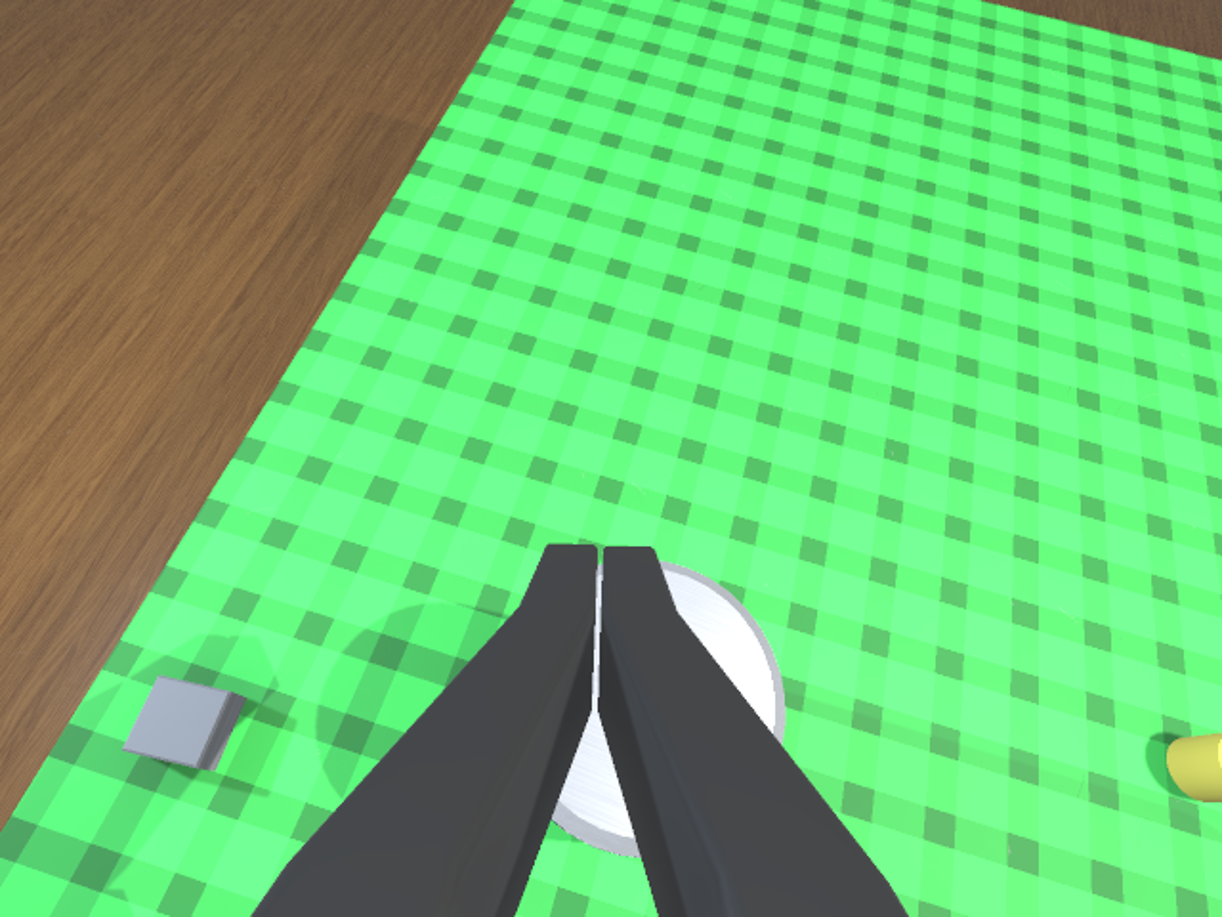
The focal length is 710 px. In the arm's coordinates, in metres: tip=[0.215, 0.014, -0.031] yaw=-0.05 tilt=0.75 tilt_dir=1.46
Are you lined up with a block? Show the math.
Block: at (186, 723)
Going straight down, the gripper lands at: (583, 659)
Error right in the picture ≈ -0.138 m
Error up in the picture ≈ -0.010 m
Picture right, in the arm's axes = (cos(yaw), sin(yaw)) = (cos(-0.05), sin(-0.05)) = (0.999, -0.050)
Picture up, in the arm's axes = (-sin(yaw), cos(yaw)) = (0.050, 0.999)
Move = error right × picture right + error up × picture up = -0.138 × (0.999, -0.050) + (-0.010) × (0.050, 0.999) = (-0.138, -0.003) m
Goal = tip + move = (0.215, 0.014) + (-0.138, -0.003) = (0.077, 0.011) m
Length of the move = √((-0.138)² + (-0.003)²) = 0.138 m
Lined up (within 0.02 m)? 0.138 ≥ 0.02, so no
